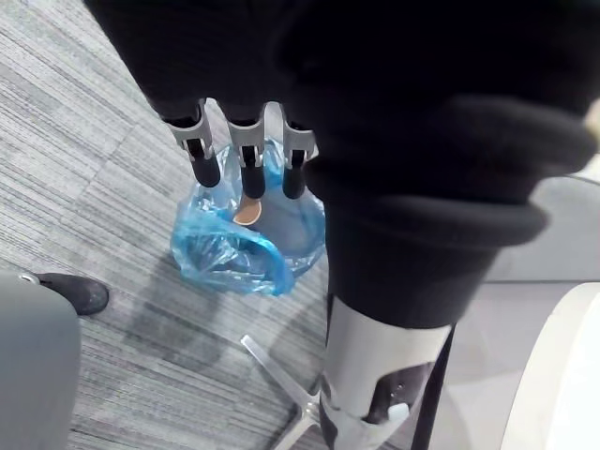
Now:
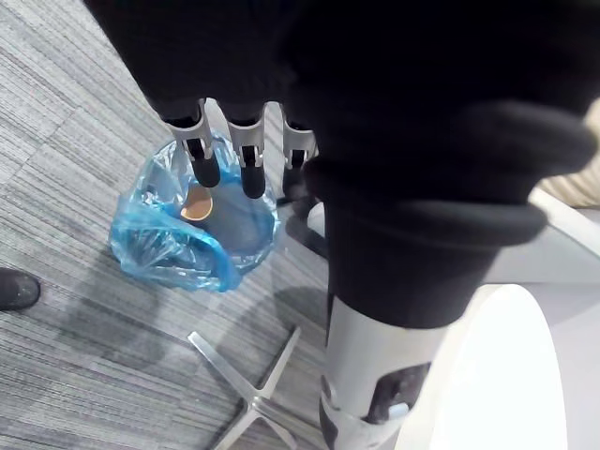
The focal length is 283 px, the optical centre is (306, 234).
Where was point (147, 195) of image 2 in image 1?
[204, 202]
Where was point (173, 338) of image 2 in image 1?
[227, 342]
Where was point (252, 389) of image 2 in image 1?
[305, 395]
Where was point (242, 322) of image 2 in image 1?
[292, 326]
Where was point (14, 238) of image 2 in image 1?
[85, 248]
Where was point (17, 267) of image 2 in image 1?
[88, 275]
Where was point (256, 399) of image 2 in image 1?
[310, 406]
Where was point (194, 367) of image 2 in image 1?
[247, 370]
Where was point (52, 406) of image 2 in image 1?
[119, 405]
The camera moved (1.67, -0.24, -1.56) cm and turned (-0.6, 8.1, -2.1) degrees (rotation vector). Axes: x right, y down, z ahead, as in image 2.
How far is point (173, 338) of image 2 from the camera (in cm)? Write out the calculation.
Match in image 1: (227, 342)
Lens distortion: small
With the camera's turn undone = (227, 342) rotated by (0.6, -8.1, 2.1) degrees = (178, 340)
Shift in x = 178 - 173 = 5 px, too small to triangulate
Depth ~ 59.8 cm
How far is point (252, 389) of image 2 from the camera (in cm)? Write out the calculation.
Match in image 1: (305, 395)
Lens distortion: small
With the camera's turn undone = (305, 395) rotated by (0.6, -8.1, 2.1) degrees = (259, 392)
Shift in x = 259 - 252 = 7 px, too small to triangulate
Depth ~ 64.2 cm
